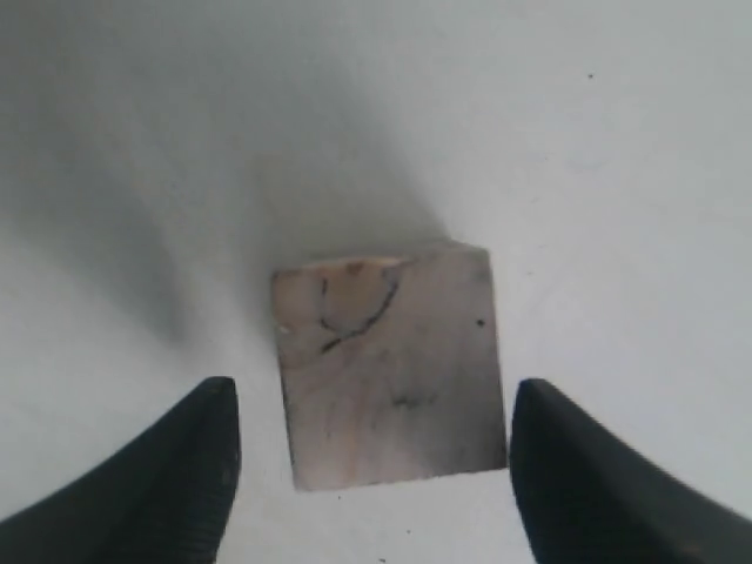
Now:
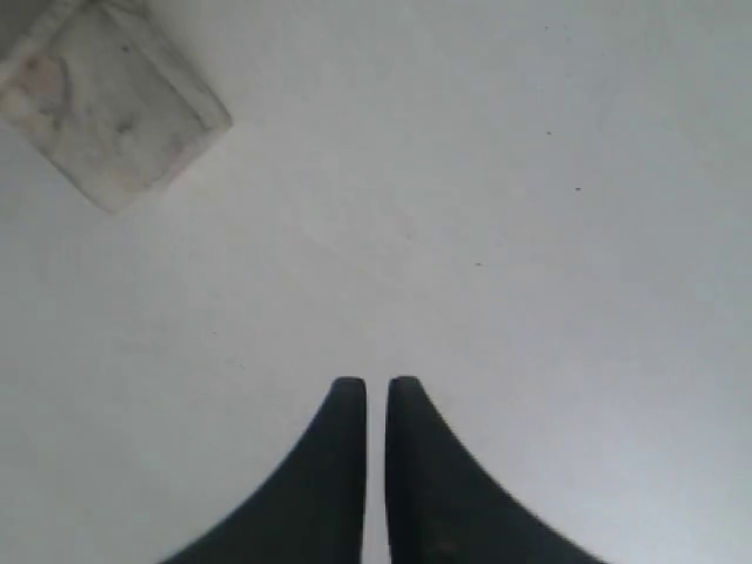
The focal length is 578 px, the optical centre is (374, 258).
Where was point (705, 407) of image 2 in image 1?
out of view
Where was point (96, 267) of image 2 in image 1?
out of view
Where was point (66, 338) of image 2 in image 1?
out of view
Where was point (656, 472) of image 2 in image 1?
out of view
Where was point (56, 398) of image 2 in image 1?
out of view
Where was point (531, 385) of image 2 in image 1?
out of view
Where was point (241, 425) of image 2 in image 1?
out of view
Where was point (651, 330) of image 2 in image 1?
out of view
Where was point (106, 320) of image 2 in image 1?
out of view
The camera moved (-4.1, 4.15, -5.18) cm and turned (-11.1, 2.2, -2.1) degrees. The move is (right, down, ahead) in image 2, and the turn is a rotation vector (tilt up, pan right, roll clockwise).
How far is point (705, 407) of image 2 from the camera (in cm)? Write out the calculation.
Match in image 1: out of view, so can't triangulate
Depth by eye ≈ 23.6 cm
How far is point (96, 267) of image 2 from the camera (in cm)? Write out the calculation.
Match in image 1: out of view, so can't triangulate
Depth by eye ≈ 20.2 cm
